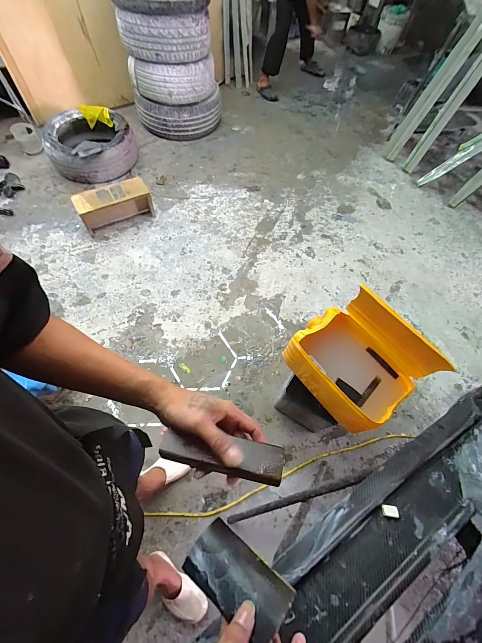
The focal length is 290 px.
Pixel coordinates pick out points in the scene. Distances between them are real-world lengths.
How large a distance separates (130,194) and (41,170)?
1.048 metres

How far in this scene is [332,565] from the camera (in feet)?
1.524

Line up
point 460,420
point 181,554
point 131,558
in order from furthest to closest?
point 181,554 > point 460,420 > point 131,558

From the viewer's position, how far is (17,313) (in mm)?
348

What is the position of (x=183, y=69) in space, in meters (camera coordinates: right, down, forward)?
(-0.408, -1.787, 2.033)

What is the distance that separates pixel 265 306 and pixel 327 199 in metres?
1.061

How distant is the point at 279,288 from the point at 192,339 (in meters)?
0.602

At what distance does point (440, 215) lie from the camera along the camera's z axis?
2.106m

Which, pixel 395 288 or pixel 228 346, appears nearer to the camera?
pixel 228 346

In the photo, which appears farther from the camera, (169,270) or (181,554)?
(169,270)

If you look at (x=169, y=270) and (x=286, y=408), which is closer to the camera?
(x=286, y=408)

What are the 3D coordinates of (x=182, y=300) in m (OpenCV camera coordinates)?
(-0.336, -0.119, 1.644)

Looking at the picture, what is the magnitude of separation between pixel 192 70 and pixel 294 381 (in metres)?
2.271

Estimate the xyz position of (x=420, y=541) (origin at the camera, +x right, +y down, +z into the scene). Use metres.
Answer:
(0.296, 0.363, 0.472)

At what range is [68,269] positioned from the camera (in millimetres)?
1712

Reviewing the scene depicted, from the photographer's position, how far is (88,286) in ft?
5.414

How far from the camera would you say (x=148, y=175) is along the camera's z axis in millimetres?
2154

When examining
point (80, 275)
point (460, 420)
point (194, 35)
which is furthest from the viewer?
point (194, 35)

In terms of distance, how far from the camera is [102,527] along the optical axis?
325 millimetres

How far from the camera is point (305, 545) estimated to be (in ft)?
1.583

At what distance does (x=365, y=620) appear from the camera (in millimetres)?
417

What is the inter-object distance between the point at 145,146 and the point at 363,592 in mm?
2939

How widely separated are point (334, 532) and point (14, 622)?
0.450 m
